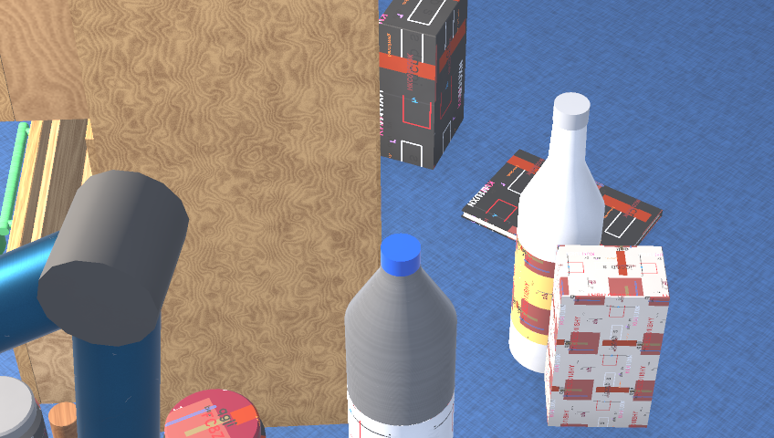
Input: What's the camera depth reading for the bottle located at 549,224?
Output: 131cm
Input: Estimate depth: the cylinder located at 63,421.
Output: 136cm
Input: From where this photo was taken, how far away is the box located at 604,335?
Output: 130cm
